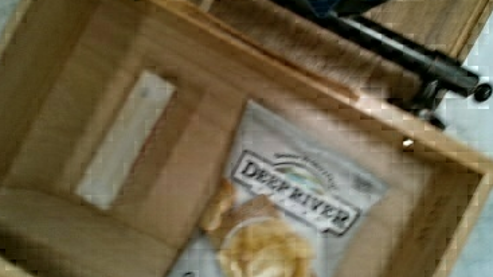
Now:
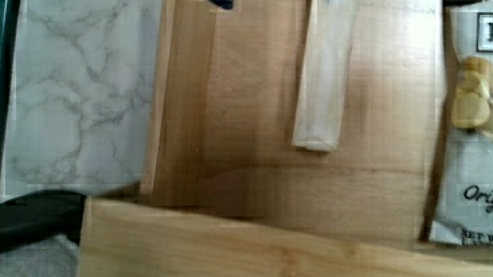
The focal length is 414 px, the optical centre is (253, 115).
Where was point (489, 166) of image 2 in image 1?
[204, 262]
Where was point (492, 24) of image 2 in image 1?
[249, 162]
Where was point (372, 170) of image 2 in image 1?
[140, 231]
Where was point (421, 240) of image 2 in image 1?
out of view
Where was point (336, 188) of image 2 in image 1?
[107, 235]
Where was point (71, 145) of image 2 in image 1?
out of view
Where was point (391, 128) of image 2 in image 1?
[166, 204]
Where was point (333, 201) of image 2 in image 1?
[101, 244]
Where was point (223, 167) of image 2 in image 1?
[25, 186]
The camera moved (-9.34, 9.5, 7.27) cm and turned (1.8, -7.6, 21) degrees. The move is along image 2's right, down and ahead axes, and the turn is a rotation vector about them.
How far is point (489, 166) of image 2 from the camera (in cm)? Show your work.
Match in image 1: (204, 262)
Lens distortion: small
With the camera's turn undone = (204, 262) rotated by (-1.8, 7.6, -21) degrees = (317, 275)
Disparity in x = 317 - 489 = -172 px
Pixels from centre = 317 - 253 = 64 px
Depth = (focal length × move right - pixels from centre × move ahead) / disparity = (414 × (-9.34) - 64 × 7.27) / (-172) = (-3866.76 - 465.28) / (-172) = -4332.04 / (-172) = 25.2 cm
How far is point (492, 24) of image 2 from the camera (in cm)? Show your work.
Match in image 1: (249, 162)
Lens distortion: small
With the camera's turn undone = (249, 162) rotated by (-1.8, 7.6, -21) degrees = (323, 164)
Disparity in x = 323 - 492 = -169 px
Pixels from centre = 323 - 253 = 70 px
Depth = (focal length × move right - pixels from centre × move ahead) / disparity = (414 × (-9.34) - 70 × 7.27) / (-169) = (-3866.76 - 508.9) / (-169) = -4375.66 / (-169) = 25.9 cm
